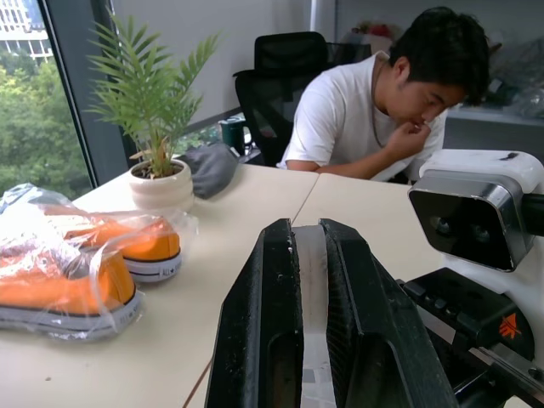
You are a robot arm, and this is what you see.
i need the depth for the spot at pixel 187,227
[inches]
Answer:
15.7
Depth reading at the spot at pixel 422,281? [inches]
Answer:
5.9
From this vantage point, how far off is the spot at pixel 119,83? [inches]
Answer:
15.8
Depth-wise, which is further back, the spot at pixel 146,238 or the spot at pixel 104,273?
Answer:
spot at pixel 146,238
Depth to the spot at pixel 136,343, please. [inches]
Answer:
12.3
At what distance from the camera does the spot at pixel 93,248 appear? [inches]
Answer:
12.5
